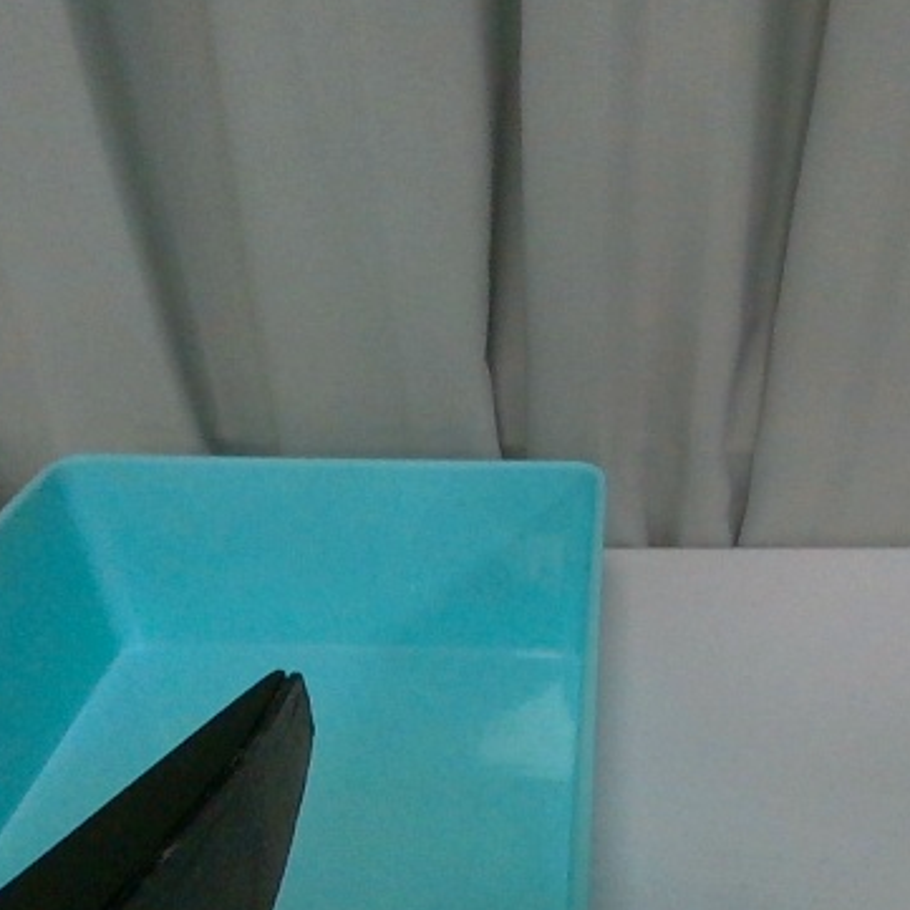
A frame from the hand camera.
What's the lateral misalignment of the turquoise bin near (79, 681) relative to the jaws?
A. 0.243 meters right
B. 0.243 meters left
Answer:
B.
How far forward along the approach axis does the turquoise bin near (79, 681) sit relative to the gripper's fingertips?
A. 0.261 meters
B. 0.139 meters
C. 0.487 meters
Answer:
A.
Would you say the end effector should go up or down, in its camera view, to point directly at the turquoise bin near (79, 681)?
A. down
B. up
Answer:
A.
